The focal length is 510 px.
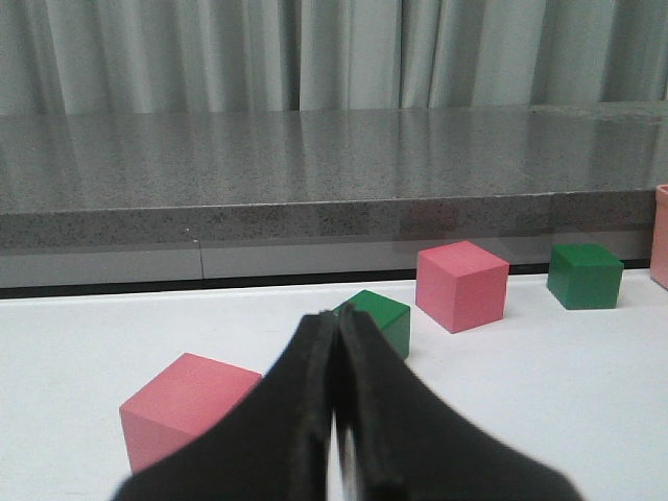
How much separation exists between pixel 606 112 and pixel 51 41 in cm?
113.3

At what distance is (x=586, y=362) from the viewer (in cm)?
43.1

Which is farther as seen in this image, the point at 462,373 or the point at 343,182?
the point at 343,182

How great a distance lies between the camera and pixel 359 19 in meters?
1.071

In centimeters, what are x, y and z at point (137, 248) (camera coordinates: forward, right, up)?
(54.4, -20.9, -2.3)

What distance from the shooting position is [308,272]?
0.574m

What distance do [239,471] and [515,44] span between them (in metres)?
1.216

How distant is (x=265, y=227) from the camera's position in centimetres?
53.5

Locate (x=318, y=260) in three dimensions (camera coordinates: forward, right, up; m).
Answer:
(0.567, -0.018, -0.037)

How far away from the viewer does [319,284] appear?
0.565m

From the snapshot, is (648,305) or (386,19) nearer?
(648,305)

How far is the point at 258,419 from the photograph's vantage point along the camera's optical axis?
0.074m

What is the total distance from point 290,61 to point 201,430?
37.52 inches

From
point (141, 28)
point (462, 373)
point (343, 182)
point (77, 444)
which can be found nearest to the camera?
point (77, 444)

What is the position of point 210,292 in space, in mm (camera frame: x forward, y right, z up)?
(552, -134, -70)

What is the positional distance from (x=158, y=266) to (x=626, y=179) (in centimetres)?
53.2

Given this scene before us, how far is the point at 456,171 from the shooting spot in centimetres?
62.7

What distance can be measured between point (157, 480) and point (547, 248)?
1.871 feet

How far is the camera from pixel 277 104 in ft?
3.682

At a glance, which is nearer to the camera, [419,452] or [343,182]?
[419,452]

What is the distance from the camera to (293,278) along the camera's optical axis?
57.5 centimetres

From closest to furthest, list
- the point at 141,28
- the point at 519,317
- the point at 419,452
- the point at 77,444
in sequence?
the point at 419,452 < the point at 77,444 < the point at 519,317 < the point at 141,28

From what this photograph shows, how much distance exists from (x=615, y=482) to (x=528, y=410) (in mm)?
72
